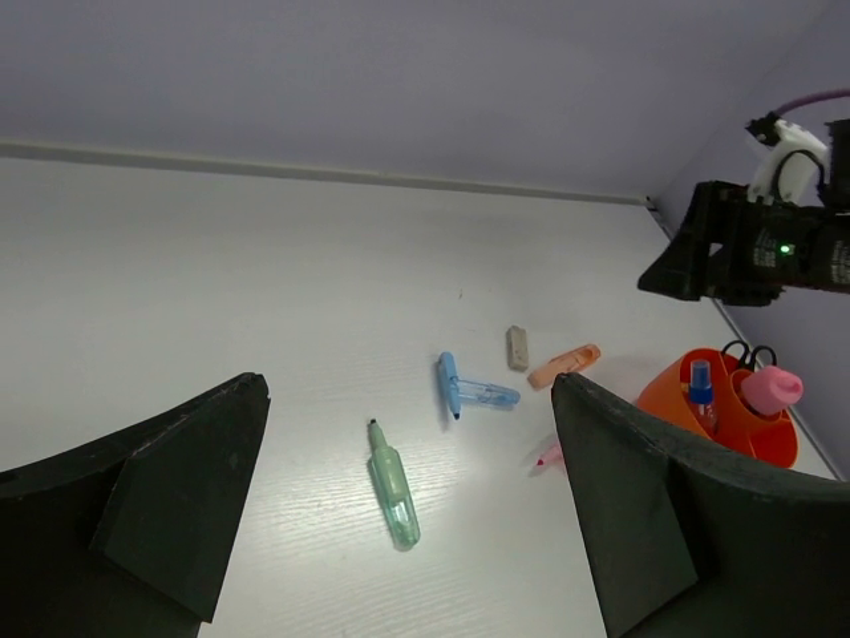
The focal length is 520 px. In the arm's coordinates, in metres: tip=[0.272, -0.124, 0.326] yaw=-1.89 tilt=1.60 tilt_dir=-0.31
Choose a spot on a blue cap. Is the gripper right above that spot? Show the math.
Blue cap: pixel (700, 392)
Spot straight below the gripper: (279, 613)
Error right in the image ~ 0.355 m
Error up in the image ~ 0.193 m
Image right, in the arm's axes = (cos(yaw), sin(yaw)) = (cos(-1.89), sin(-1.89)) = (-0.314, -0.949)
Image up, in the arm's axes = (-sin(yaw), cos(yaw)) = (0.949, -0.314)
Move = error right * image right + error up * image up = 0.355 * (-0.314, -0.949) + 0.193 * (0.949, -0.314) = (0.072, -0.397) m
New position = tip + move = (0.272, -0.124) + (0.072, -0.397) = (0.344, -0.521) m
Length of the move = sqrt(0.072**2 + (-0.397)**2) = 0.403 m
Lined up (within 0.02 m)? 0.403 >= 0.02, so no
